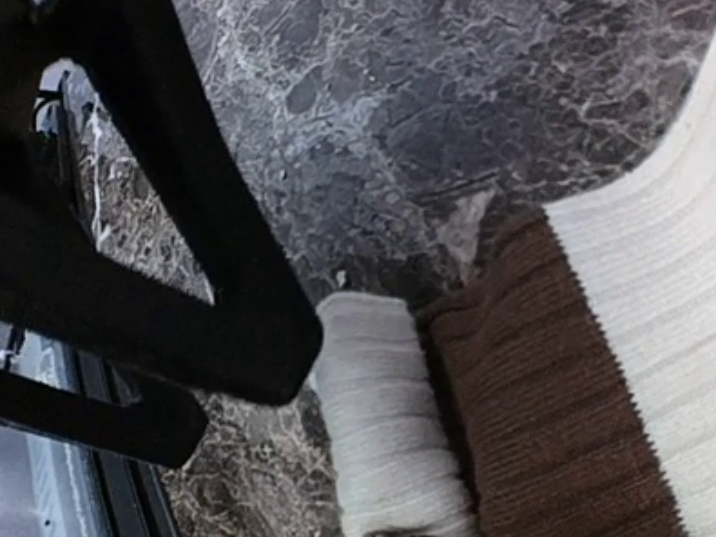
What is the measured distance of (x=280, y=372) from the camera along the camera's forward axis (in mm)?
82

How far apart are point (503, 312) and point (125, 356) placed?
0.058 m

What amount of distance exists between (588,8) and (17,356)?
0.419 metres

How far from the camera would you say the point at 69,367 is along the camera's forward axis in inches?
11.63

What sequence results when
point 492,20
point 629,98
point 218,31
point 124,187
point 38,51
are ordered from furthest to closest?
point 124,187, point 218,31, point 492,20, point 629,98, point 38,51

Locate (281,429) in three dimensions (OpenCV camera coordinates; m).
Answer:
(-0.019, 0.039, 0.148)

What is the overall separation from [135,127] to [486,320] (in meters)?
0.062

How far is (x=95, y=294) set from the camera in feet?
0.219

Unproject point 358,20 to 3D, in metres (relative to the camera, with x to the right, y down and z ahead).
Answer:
(-0.001, -0.072, 0.170)

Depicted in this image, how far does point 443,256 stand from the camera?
0.401ft

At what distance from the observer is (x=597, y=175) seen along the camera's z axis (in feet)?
0.325

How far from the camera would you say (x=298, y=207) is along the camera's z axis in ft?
0.548

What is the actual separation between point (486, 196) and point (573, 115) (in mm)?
23

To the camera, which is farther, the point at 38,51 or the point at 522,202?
the point at 522,202

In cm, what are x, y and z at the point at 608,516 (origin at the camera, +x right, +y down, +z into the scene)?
(3.3, 3.4, 7.5)

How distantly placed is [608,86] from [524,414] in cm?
5.9

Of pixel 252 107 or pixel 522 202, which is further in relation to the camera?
pixel 252 107

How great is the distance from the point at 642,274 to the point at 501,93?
5.4 centimetres

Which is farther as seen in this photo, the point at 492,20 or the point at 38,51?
the point at 492,20

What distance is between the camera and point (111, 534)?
0.705 ft

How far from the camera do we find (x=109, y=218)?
30.4 cm

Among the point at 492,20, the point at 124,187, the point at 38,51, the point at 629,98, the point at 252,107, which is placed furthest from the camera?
the point at 124,187

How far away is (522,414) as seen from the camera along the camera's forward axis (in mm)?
89
